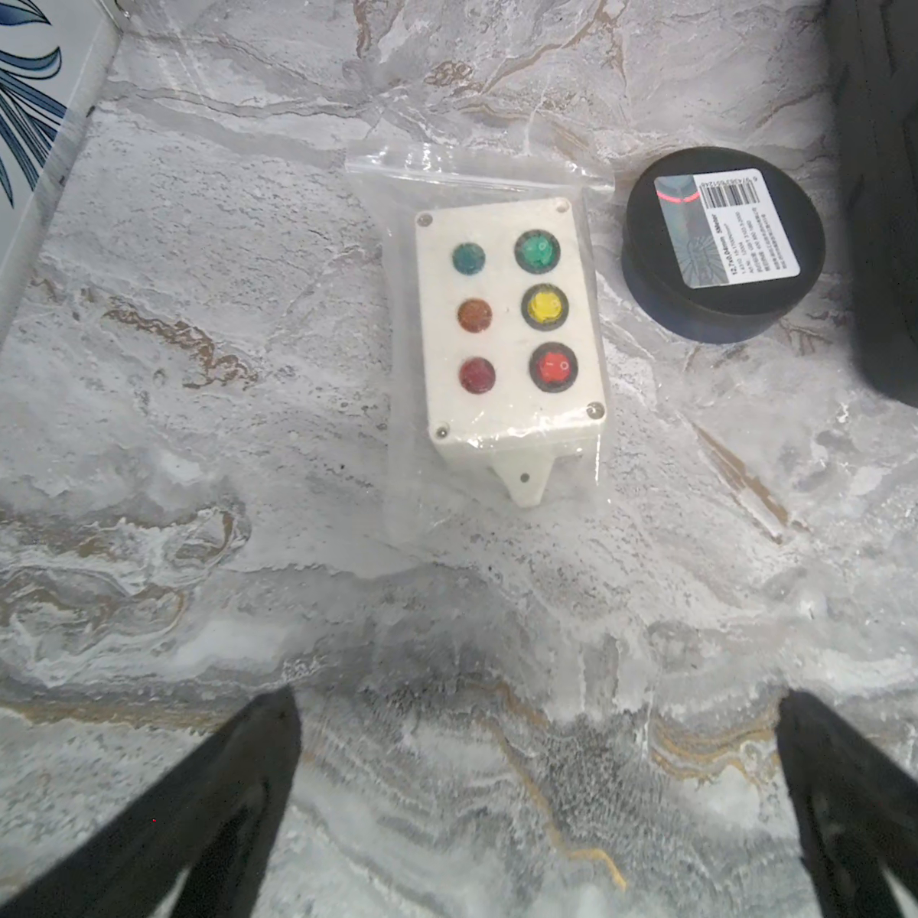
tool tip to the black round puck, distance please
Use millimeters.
Approx. 192 millimeters
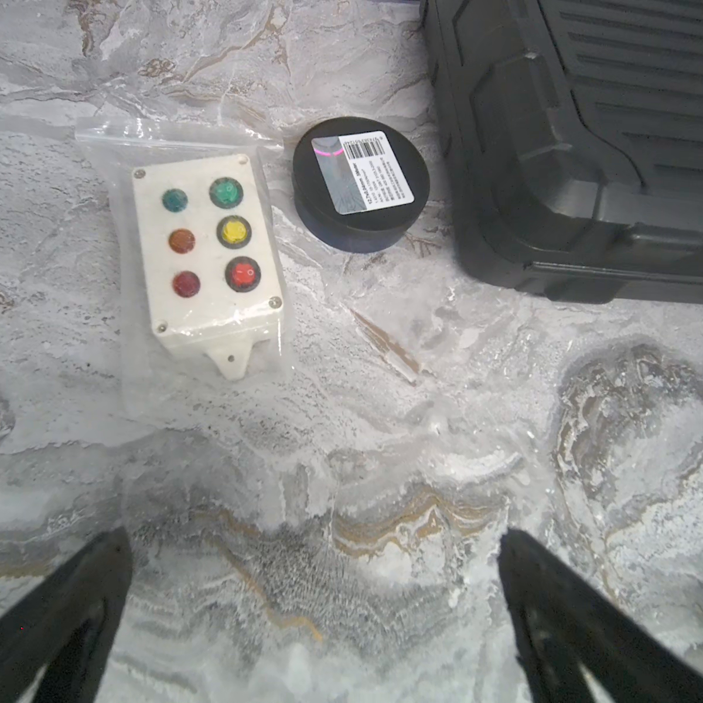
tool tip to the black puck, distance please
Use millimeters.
Approx. 177 millimeters
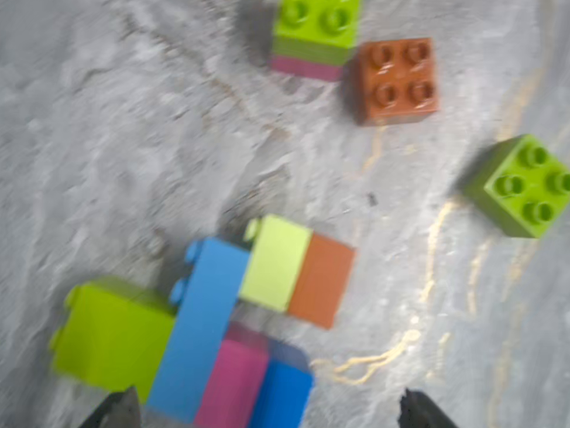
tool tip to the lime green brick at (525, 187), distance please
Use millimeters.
Approx. 142 millimeters
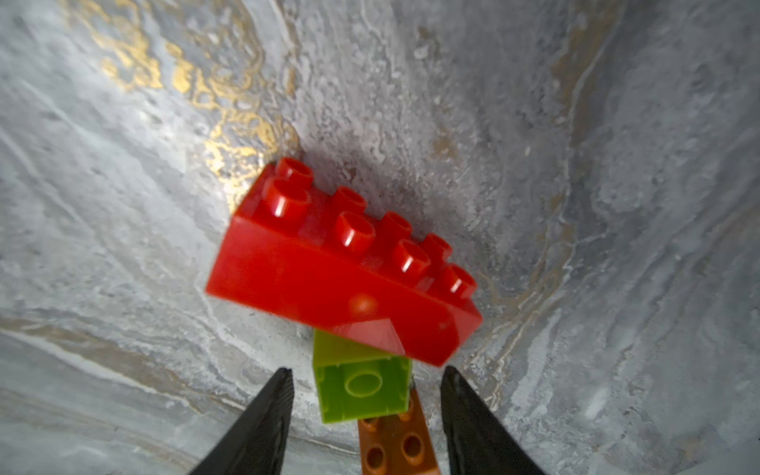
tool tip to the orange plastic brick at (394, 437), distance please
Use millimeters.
Approx. 37 millimeters
